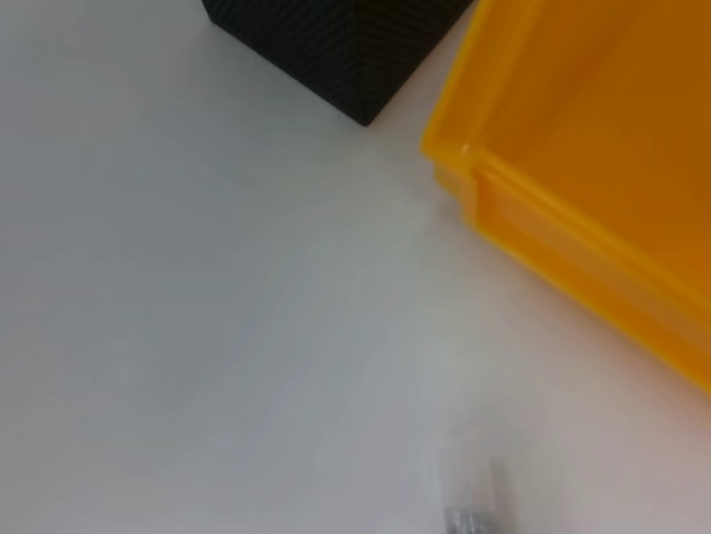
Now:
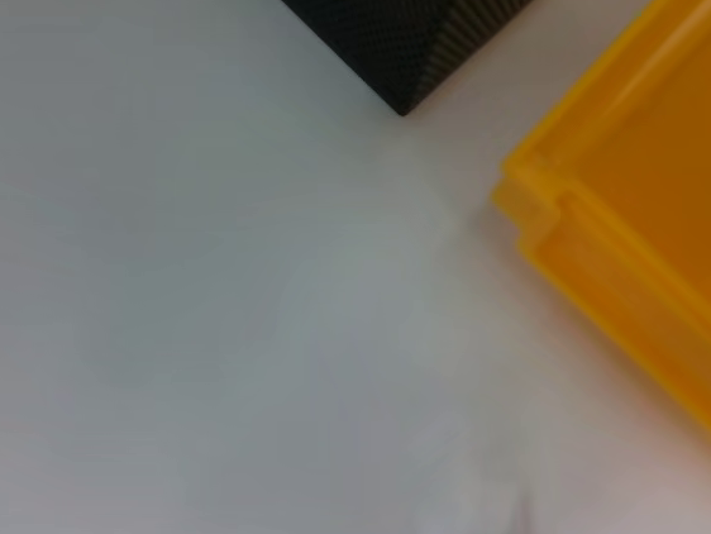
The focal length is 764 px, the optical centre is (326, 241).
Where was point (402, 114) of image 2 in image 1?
[365, 125]
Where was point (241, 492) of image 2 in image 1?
[257, 482]
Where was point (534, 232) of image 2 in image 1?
[468, 204]
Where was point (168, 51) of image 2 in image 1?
[154, 106]
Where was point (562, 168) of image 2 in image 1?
[470, 142]
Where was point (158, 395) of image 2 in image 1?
[176, 404]
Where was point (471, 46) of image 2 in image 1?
[413, 54]
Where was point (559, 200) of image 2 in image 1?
[474, 170]
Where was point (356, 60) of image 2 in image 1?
[313, 84]
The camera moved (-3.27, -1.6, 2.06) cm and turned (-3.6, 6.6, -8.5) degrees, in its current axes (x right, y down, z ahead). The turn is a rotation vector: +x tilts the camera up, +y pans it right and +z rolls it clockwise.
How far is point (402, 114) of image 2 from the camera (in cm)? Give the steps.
Same point in image 1: (365, 125)
Lens distortion: small
With the camera's turn undone = (365, 125) rotated by (3.6, -6.6, 8.5) degrees = (298, 76)
Shift in x = 298 - 402 = -104 px
Pixels from centre = 298 - 326 = -28 px
Depth = (focal length * move right - pixels from centre * move ahead) / shift = (764 * (-3.27) - (-28) * 2.06) / (-104) = (-2498.28 - (-57.68)) / (-104) = -2440.6 / (-104) = 23.5 cm
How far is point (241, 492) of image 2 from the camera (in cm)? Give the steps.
Same point in image 1: (257, 482)
Lens distortion: small
With the camera's turn undone = (257, 482) rotated by (3.6, -6.6, 8.5) degrees = (138, 415)
Shift in x = 138 - 241 = -103 px
Pixels from centre = 138 - 326 = -188 px
Depth = (focal length * move right - pixels from centre * move ahead) / shift = (764 * (-3.27) - (-188) * 2.06) / (-103) = (-2498.28 - (-387.28)) / (-103) = -2111 / (-103) = 20.5 cm
